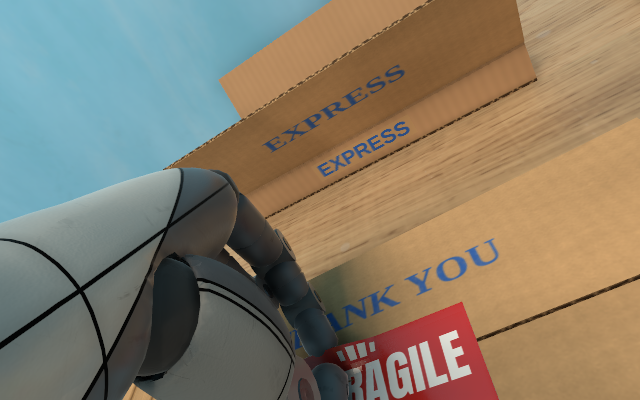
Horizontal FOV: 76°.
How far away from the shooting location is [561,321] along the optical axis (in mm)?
136

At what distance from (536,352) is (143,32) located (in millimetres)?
512

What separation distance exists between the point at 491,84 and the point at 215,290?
278 mm

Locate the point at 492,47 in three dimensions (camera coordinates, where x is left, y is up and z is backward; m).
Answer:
(-0.117, 0.103, -0.277)

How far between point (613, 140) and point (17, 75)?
62.3 centimetres

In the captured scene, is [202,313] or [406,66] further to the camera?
[406,66]

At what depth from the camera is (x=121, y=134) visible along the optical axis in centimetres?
56.3

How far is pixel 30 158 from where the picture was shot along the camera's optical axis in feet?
1.92

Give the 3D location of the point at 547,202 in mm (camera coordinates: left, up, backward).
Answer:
(-96, -1, -172)

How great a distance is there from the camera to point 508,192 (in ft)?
0.62

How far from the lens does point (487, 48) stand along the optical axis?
0.909ft

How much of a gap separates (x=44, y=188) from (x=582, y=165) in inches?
27.07

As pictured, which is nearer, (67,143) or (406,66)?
(406,66)

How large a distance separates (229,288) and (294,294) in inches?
3.56

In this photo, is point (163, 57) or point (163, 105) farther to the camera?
point (163, 105)

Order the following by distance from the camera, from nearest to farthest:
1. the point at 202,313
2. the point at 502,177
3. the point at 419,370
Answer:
the point at 202,313
the point at 419,370
the point at 502,177

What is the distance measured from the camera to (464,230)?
0.614ft

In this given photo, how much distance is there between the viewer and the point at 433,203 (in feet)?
0.87

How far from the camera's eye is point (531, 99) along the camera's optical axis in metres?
0.28

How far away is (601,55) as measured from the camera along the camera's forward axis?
27.4 centimetres

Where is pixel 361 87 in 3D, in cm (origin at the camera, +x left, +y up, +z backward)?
(-2.9, 7.8, -28.5)

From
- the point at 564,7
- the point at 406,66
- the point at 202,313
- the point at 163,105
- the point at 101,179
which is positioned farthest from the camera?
the point at 101,179

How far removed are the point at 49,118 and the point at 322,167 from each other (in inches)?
16.76
